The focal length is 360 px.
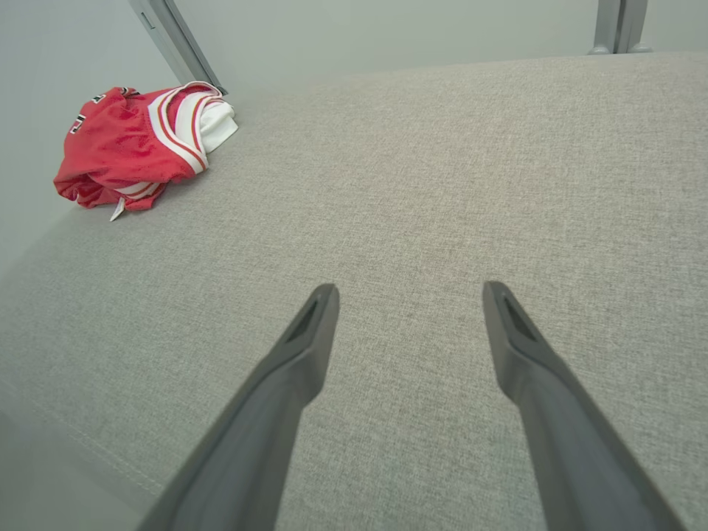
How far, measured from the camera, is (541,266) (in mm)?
189

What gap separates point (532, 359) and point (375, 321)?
0.136 m

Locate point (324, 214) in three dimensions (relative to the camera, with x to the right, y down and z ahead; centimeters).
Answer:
(-2.2, -3.8, 28.1)

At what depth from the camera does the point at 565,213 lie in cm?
20.4

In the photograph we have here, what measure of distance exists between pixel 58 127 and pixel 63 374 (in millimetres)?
687

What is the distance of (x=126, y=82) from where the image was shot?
0.858 m

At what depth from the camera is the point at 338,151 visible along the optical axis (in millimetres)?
335

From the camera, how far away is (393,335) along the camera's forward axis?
0.199m

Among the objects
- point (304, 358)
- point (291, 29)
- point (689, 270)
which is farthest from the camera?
point (291, 29)

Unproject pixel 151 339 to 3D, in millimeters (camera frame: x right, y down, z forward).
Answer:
(-144, 53, 275)

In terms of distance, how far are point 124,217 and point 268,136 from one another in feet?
0.563

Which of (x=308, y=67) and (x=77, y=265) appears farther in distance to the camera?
(x=308, y=67)

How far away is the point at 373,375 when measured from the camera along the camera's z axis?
191 mm

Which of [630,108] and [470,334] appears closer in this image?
[470,334]

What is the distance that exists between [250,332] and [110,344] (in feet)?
0.424

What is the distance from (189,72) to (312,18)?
1.293ft

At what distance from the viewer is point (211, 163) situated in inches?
16.01

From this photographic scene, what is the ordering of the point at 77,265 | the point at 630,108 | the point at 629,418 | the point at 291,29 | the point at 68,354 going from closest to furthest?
the point at 629,418 → the point at 630,108 → the point at 68,354 → the point at 77,265 → the point at 291,29

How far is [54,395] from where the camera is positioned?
0.972 feet

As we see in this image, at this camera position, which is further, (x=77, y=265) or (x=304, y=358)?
(x=77, y=265)

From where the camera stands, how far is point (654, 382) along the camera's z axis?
0.139 m

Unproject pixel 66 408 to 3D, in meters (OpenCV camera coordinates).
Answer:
(-0.212, 0.106, 0.285)

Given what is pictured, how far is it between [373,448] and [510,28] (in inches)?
31.01
